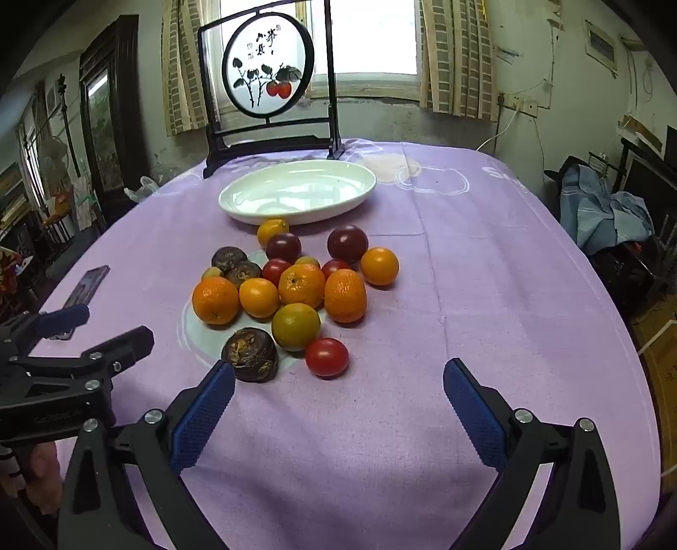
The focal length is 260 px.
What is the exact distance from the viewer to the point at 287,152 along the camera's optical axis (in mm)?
639

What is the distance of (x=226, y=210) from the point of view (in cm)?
33.0

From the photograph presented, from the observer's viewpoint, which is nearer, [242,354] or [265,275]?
[242,354]

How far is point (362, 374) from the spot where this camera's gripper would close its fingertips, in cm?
6.8

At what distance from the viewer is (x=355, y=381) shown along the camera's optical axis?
18.5 cm

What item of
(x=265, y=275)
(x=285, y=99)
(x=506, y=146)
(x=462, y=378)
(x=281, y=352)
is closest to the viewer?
(x=462, y=378)

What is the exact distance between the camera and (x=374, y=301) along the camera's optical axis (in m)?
0.243

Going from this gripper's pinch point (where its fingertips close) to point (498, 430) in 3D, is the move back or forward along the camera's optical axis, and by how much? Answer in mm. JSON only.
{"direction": "back", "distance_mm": 69}

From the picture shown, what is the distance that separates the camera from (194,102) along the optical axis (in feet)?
3.017

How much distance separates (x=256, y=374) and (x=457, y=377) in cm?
13.9

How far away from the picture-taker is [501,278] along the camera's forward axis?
0.252m

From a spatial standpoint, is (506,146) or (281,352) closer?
(281,352)

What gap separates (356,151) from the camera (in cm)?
61.3

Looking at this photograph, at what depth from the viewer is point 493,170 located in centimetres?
49.1

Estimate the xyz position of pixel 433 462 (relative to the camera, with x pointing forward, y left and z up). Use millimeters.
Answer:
(134, -61, -113)

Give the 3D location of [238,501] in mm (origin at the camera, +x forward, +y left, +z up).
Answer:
(117, 66, -138)

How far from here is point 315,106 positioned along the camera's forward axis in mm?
1014

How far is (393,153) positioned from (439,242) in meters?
0.366

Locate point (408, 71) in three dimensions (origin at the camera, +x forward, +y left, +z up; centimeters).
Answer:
(88.1, -32.5, 102.5)

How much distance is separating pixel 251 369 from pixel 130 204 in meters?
1.771

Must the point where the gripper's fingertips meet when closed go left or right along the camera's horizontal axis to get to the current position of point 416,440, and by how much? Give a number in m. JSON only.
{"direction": "right", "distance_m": 0.049}

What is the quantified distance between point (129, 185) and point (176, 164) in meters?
0.344

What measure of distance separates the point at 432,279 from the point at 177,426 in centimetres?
25.3

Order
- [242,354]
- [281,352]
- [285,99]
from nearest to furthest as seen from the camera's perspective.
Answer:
[242,354]
[281,352]
[285,99]

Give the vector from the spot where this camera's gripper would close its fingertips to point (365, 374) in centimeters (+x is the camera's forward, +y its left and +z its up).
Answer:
(5.9, -1.8, -2.8)

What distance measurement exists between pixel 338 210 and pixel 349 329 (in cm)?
17.3

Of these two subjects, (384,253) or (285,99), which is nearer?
(384,253)
